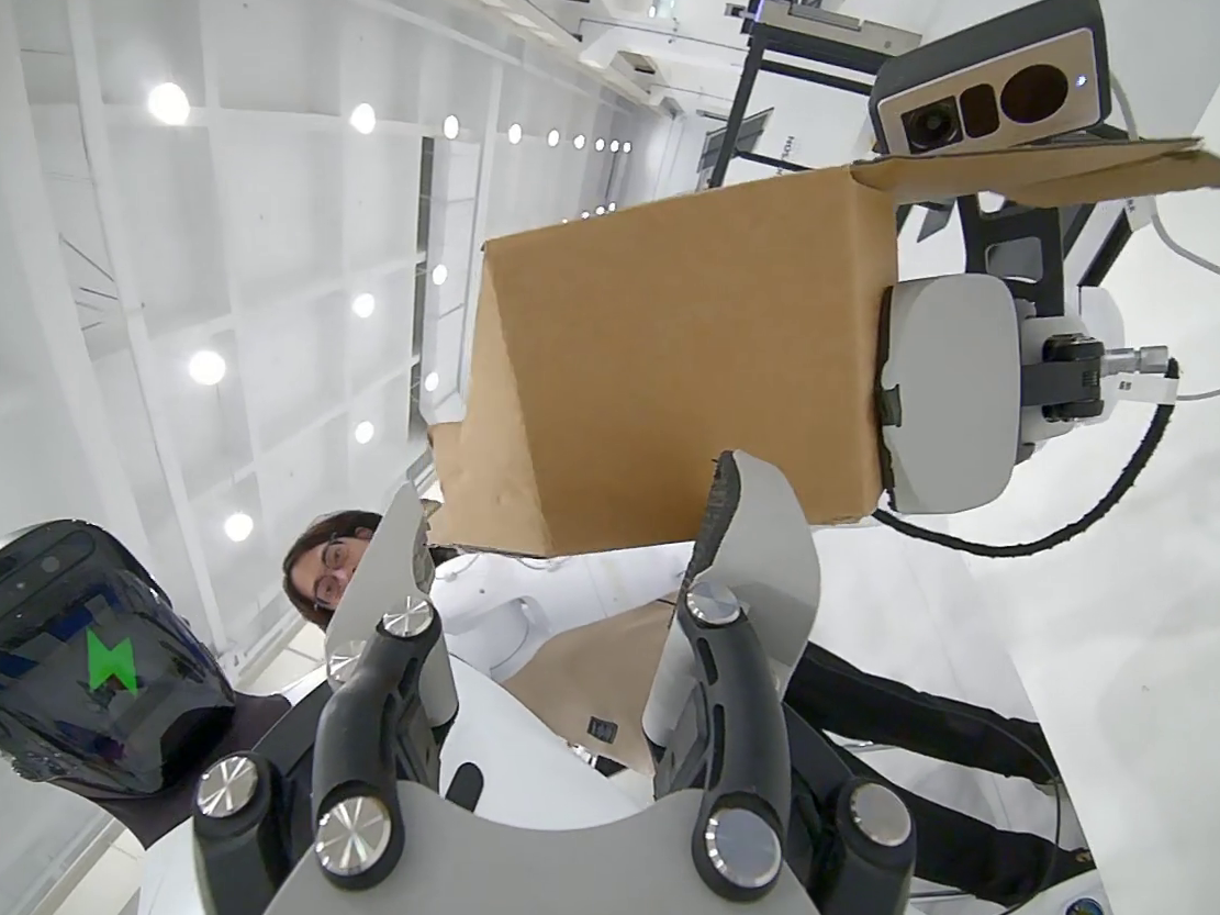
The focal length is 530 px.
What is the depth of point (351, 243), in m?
4.062
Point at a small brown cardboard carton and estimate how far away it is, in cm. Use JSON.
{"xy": [640, 344], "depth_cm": 11.6}
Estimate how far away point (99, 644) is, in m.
0.382
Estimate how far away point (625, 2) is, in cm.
480.5
